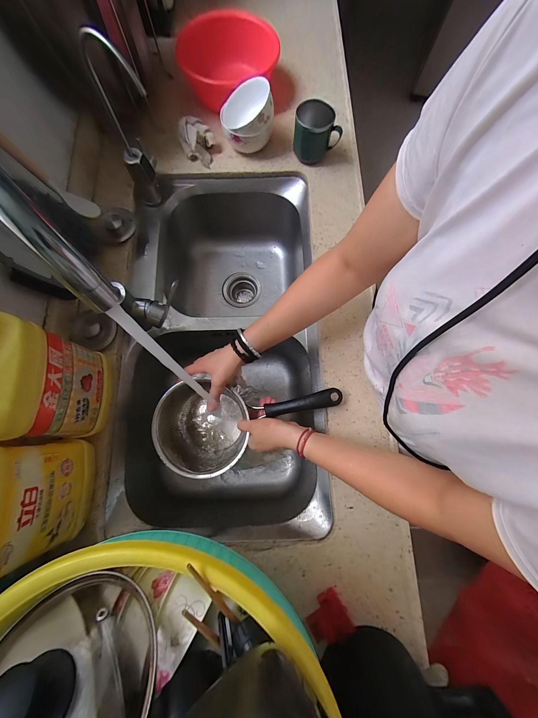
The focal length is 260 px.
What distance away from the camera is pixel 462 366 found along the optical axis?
7.87 inches

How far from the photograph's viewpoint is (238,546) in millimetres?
407

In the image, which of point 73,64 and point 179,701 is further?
point 73,64

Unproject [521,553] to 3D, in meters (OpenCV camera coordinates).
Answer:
(0.185, 0.143, 0.188)

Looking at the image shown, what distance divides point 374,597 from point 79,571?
0.415 meters

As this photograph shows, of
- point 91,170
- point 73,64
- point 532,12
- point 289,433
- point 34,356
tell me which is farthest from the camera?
point 91,170

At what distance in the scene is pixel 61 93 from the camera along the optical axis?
0.491m

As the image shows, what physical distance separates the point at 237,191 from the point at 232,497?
0.720 metres

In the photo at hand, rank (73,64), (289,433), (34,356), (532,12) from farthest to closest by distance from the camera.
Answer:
1. (73,64)
2. (289,433)
3. (34,356)
4. (532,12)

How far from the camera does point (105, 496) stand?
435 mm

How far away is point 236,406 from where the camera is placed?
21.72 inches

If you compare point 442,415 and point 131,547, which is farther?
point 131,547

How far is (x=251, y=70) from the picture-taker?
73.5cm

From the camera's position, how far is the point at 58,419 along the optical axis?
1.115ft

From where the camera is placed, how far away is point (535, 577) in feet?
0.597

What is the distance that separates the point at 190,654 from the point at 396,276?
1.306ft

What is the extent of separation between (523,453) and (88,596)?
408 mm

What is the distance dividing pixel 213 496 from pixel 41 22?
33.73 inches

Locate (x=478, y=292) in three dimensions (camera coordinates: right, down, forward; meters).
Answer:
(0.149, -0.047, 0.188)

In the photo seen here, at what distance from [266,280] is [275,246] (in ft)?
0.319

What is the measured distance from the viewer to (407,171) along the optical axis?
227 mm

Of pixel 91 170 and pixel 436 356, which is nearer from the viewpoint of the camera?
pixel 436 356

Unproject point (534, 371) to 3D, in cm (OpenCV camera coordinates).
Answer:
(15.9, 0.8, 15.7)
